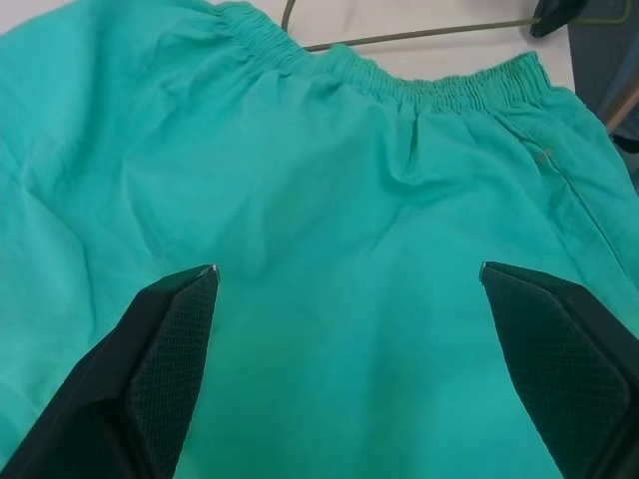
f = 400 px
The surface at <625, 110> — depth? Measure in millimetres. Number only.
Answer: 746
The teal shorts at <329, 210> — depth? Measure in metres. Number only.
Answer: 0.185
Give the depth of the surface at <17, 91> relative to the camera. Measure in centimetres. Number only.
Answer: 20.8
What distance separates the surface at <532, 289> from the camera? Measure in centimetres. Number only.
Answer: 8.2
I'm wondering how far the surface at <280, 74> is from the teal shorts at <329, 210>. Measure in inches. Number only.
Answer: 4.2
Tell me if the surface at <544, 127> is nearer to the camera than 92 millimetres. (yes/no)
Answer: no
